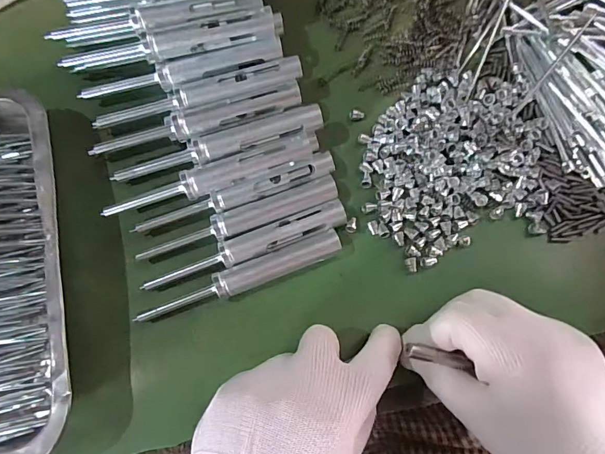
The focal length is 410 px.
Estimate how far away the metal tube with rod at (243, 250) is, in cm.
27.8
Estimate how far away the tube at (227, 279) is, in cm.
27.5
